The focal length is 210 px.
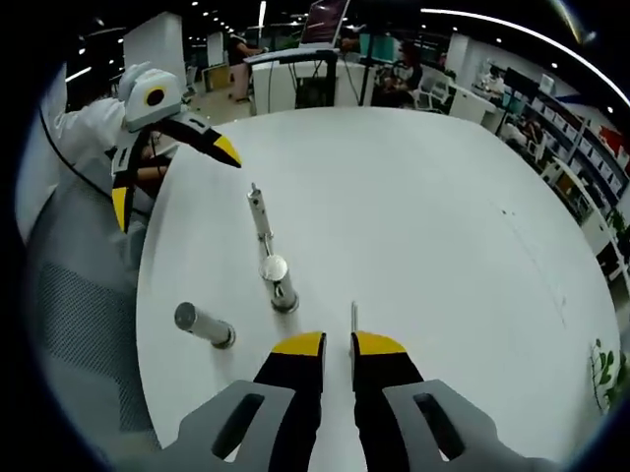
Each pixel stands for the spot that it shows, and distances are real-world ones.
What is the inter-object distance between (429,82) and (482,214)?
2.48 meters

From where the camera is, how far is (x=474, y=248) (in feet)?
0.76

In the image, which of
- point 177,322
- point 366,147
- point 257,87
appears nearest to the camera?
point 177,322

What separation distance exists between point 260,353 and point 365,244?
15.2 centimetres

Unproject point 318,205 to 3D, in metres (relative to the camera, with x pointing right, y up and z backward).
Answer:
(-0.011, 0.045, -0.257)

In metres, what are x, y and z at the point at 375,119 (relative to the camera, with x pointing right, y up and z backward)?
(0.123, 0.315, -0.465)

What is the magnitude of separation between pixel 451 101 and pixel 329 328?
11.515 ft

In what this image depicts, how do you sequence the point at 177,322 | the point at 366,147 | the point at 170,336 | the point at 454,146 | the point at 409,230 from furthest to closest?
1. the point at 454,146
2. the point at 366,147
3. the point at 409,230
4. the point at 170,336
5. the point at 177,322

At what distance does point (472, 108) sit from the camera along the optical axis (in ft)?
6.59

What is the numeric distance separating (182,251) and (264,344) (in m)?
0.15

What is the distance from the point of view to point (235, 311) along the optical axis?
171 millimetres

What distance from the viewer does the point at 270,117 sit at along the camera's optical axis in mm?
443

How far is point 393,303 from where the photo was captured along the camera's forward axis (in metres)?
0.18

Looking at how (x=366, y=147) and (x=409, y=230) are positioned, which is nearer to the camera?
(x=409, y=230)

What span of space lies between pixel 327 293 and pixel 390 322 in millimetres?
64

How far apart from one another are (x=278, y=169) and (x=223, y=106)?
12.034 ft

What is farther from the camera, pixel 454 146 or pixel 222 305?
pixel 454 146

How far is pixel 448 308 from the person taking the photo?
182 mm

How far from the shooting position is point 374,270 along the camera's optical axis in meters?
0.21

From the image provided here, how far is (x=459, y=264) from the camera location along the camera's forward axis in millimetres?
215

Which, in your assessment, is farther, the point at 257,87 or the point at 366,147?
the point at 257,87

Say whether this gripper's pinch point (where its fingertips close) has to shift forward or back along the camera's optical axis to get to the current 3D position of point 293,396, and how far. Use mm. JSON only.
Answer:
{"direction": "back", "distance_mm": 71}

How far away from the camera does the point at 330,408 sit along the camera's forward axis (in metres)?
0.13

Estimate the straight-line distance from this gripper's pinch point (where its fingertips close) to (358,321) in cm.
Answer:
5.5

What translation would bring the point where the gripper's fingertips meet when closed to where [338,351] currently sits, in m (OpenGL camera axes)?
(0.005, -0.030, -0.031)

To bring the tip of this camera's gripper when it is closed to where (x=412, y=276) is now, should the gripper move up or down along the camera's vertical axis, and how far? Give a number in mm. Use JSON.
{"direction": "up", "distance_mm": 25}

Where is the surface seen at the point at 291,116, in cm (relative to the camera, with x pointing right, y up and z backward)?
(-8.8, 30.7, -44.4)
